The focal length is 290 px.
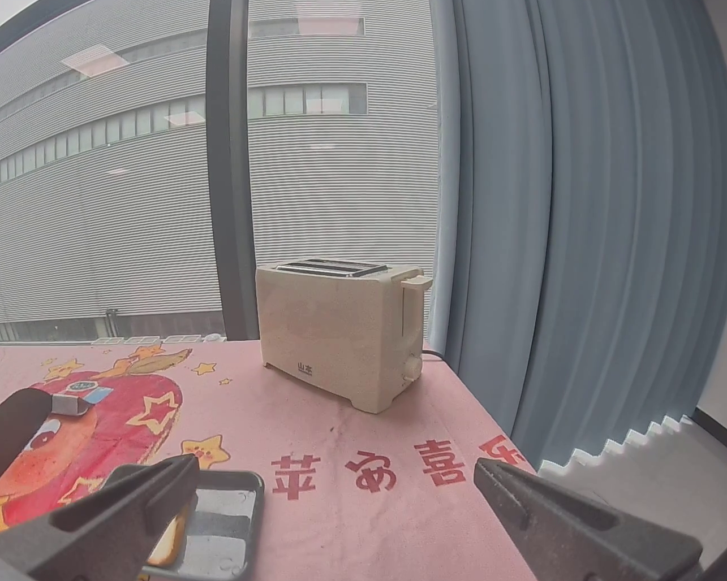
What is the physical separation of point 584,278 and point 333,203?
30.25 inches

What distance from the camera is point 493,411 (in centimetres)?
74.2

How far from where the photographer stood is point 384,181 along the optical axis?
84.1cm

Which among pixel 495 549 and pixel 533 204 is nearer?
pixel 495 549

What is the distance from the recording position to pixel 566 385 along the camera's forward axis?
33.86 inches

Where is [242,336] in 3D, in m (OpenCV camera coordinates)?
(-0.353, 0.132, 0.811)

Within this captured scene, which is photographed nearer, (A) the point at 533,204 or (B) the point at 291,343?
(B) the point at 291,343

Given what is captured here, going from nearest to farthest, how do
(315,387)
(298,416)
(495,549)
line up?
(495,549), (298,416), (315,387)

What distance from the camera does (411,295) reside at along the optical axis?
35.2 cm

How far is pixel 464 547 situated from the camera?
17.1 centimetres

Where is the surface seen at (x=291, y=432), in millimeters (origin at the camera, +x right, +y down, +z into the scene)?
(-80, 160, 302)

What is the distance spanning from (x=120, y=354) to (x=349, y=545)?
0.559 meters

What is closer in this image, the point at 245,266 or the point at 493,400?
the point at 493,400

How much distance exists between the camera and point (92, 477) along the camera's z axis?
0.191 m

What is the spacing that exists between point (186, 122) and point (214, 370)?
820 mm

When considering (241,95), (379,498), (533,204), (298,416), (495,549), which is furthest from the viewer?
(241,95)

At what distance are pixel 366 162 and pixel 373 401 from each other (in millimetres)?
697

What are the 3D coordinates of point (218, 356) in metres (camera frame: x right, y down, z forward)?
(-0.257, 0.115, 0.476)

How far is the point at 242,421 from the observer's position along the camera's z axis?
31.4 centimetres

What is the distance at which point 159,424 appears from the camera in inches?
11.44

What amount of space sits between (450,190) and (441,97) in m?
0.232

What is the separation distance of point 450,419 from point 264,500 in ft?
0.742

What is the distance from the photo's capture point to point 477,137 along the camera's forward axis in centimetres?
63.3
